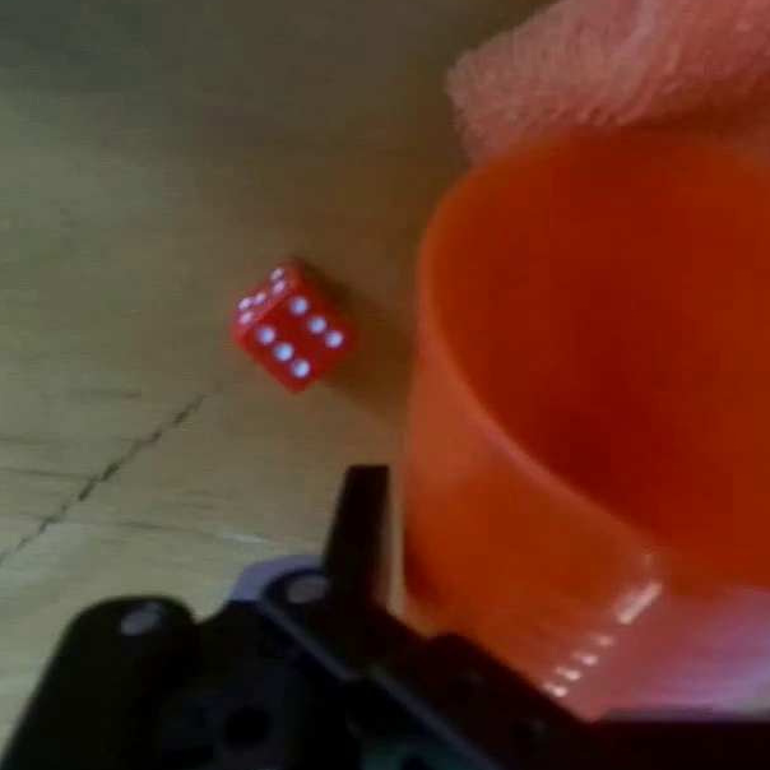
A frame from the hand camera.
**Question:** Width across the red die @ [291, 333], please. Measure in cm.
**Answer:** 1.5

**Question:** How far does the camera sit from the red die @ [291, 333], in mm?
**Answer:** 151

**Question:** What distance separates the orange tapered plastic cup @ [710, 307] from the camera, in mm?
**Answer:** 148

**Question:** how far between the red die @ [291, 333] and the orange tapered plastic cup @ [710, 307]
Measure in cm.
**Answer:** 6.7

